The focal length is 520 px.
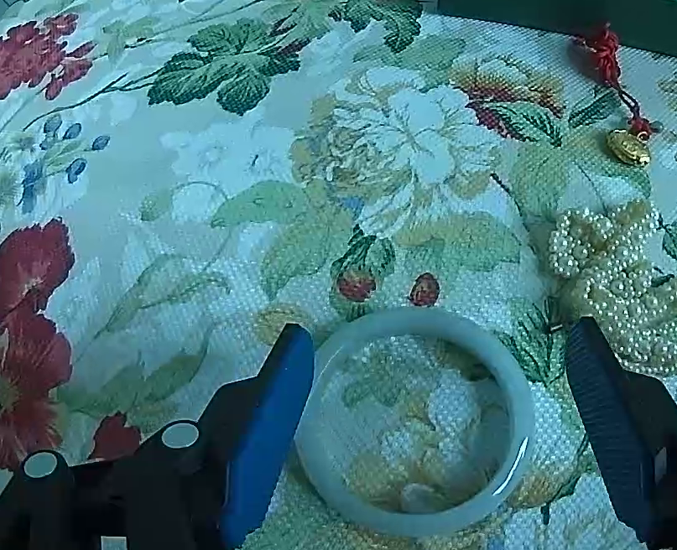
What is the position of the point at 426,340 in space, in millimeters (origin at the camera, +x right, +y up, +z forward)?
(27, -21, 161)

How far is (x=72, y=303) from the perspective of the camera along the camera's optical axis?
180 millimetres

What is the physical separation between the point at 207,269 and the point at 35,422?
0.09 meters

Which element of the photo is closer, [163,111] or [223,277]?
[223,277]

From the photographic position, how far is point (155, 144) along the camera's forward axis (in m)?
0.21

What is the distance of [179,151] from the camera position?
206mm

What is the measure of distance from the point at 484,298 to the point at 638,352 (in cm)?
5.6

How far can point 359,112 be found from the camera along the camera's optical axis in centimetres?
20.6

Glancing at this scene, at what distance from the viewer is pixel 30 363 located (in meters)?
0.17

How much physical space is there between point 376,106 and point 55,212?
0.486 feet

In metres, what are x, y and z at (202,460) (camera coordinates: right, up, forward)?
(-0.023, -0.031, 0.080)

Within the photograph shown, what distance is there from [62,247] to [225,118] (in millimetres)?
89

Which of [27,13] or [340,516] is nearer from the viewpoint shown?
[340,516]

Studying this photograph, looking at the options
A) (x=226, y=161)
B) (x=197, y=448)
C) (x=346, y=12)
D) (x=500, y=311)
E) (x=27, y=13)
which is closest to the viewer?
(x=197, y=448)

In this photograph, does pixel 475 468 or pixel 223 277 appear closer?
pixel 475 468

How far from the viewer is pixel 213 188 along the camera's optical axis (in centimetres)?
19.5

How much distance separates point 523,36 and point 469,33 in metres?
0.03

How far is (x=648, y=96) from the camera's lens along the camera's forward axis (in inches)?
7.85

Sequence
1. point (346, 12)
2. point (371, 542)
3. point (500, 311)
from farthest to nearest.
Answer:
1. point (346, 12)
2. point (500, 311)
3. point (371, 542)

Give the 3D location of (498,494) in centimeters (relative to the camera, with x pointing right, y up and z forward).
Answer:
(4.2, -6.3, 13.1)

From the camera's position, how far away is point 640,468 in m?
0.07

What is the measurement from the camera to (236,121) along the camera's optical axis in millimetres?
210

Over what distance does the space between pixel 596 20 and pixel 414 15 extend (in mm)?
94
